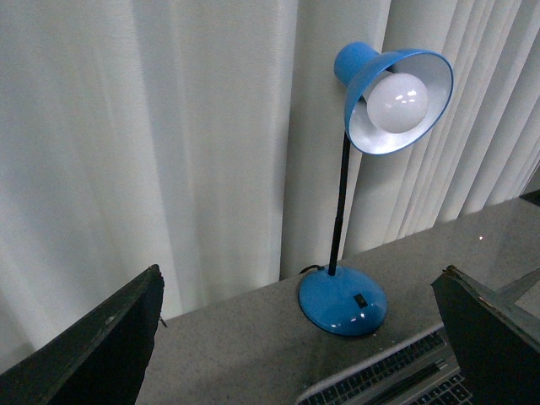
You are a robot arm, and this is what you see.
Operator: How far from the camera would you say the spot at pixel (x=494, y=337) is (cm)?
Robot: Approx. 7.8 centimetres
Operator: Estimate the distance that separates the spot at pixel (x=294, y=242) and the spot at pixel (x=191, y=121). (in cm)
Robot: Approx. 28.7 centimetres
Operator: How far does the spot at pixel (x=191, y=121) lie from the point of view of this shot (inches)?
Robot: Approx. 15.6 inches
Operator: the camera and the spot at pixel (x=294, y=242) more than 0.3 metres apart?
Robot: Yes
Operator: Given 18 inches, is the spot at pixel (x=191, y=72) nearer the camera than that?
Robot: Yes
